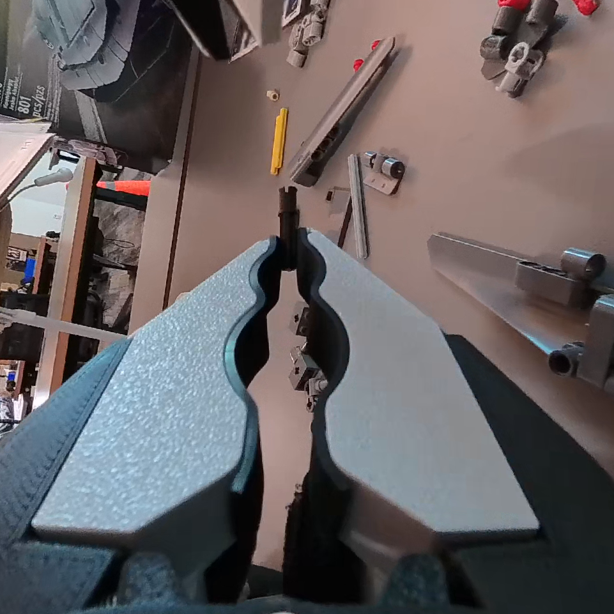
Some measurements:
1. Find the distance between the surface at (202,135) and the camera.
493 mm
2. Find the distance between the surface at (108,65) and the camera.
542 mm
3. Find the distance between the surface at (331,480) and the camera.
71 mm
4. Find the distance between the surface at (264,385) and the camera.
307 mm
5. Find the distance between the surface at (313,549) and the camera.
217 mm
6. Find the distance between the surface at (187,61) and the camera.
584 mm
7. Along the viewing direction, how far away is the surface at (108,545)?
62 mm
